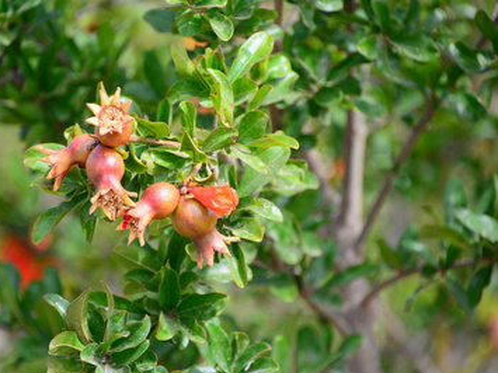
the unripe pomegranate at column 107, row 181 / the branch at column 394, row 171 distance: 42.5 centimeters.
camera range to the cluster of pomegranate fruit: 57.8 centimeters.
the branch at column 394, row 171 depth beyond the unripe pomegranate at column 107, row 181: 34.3 centimeters.
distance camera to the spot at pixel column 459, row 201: 85.8 centimeters.
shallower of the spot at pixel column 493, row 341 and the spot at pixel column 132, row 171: The spot at pixel column 132, row 171.
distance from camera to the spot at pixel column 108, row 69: 85.2 centimeters.
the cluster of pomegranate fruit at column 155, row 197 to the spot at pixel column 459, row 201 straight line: 38.8 centimeters.
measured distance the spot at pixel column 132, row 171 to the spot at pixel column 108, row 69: 26.3 centimeters.
